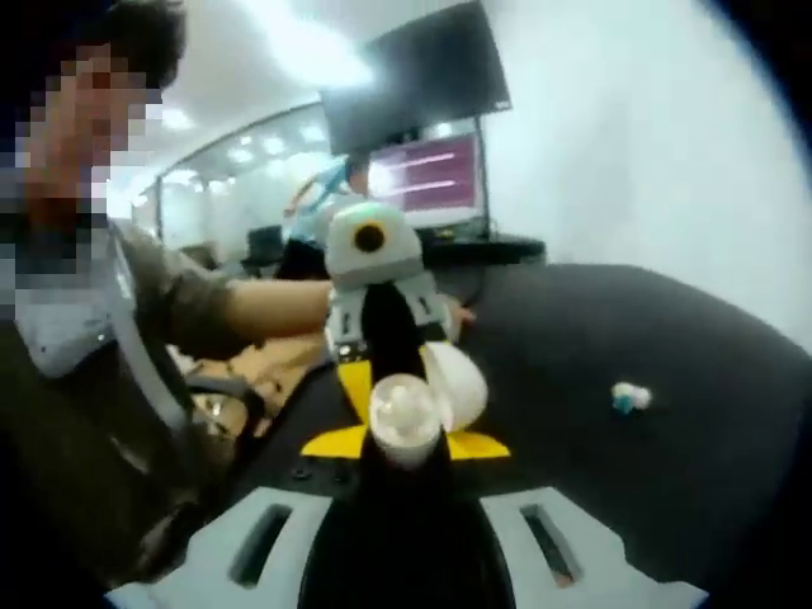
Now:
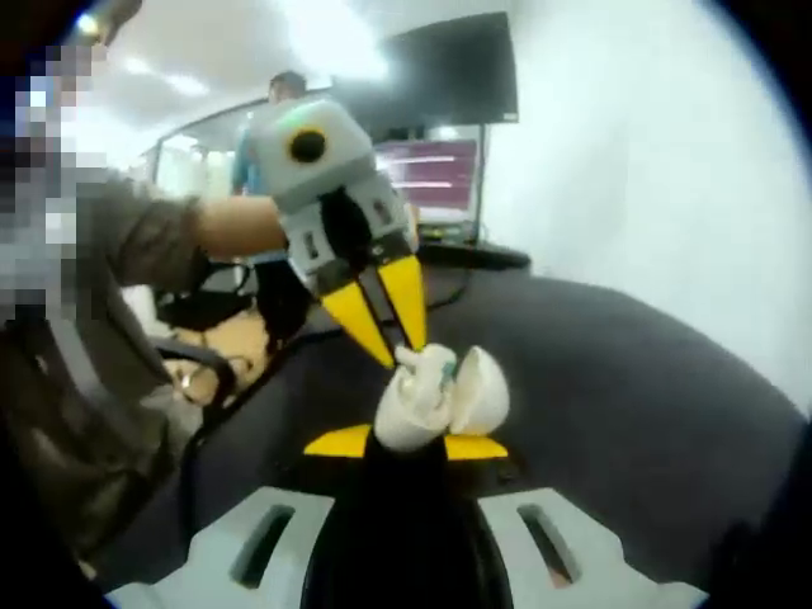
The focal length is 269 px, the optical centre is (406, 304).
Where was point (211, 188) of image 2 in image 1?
[216, 217]
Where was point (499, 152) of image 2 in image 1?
[497, 141]
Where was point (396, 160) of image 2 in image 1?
[397, 165]
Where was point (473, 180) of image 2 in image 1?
[476, 175]
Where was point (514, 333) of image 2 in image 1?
[536, 331]
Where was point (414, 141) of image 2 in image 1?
[411, 143]
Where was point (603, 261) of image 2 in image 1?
[617, 240]
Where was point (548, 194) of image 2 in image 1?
[553, 178]
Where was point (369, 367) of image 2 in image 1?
hidden
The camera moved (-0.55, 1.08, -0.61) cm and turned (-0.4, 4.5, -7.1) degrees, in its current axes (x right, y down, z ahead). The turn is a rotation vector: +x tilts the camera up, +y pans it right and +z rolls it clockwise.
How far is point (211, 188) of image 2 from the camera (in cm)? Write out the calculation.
Match in image 1: (216, 217)
Lens distortion: too large to triangulate
Depth by eye ≈ 241.7 cm
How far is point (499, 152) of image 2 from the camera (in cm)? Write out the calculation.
Match in image 1: (497, 141)
Lens distortion: too large to triangulate
Depth by eye ≈ 168.6 cm
